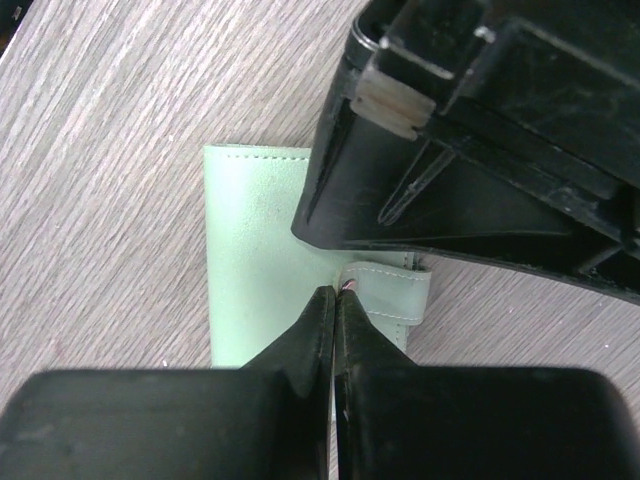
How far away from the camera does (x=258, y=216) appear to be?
0.148 meters

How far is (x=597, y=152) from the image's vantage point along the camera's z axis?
49 mm

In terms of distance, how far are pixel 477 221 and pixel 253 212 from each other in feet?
0.247

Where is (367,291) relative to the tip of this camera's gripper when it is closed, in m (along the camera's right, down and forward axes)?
(0.012, -0.002, 0.004)

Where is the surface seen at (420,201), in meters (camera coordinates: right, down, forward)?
(0.024, -0.009, 0.104)

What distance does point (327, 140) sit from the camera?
8.9cm

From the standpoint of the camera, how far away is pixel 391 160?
9.6cm

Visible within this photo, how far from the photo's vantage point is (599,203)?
0.220ft

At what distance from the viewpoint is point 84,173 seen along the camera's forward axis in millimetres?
160

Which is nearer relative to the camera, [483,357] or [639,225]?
[639,225]

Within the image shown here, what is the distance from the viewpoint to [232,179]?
0.474 feet

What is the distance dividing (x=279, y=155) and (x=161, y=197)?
52mm

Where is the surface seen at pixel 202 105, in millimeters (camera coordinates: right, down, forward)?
(-41, -47, 153)

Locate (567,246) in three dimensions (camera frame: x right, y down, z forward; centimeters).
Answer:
(5.4, 0.1, 9.1)

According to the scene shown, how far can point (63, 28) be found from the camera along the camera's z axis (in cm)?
14.6

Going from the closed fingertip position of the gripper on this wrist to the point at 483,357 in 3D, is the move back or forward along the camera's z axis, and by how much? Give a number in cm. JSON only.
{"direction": "forward", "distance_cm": 3.3}

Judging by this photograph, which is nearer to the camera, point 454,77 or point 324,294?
point 454,77

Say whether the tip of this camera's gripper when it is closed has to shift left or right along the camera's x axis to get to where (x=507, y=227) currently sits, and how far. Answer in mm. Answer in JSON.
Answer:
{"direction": "right", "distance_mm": 39}

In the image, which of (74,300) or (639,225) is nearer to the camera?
(639,225)

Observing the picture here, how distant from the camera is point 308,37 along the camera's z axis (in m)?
0.146

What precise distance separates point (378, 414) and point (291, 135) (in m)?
0.135

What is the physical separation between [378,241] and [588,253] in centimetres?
5.5

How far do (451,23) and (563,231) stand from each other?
0.063 m

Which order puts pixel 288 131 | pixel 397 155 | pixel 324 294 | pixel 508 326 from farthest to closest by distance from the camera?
pixel 508 326
pixel 288 131
pixel 324 294
pixel 397 155

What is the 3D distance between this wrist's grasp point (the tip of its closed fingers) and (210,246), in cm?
4.7

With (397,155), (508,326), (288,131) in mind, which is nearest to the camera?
(397,155)

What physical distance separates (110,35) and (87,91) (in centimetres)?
2.0
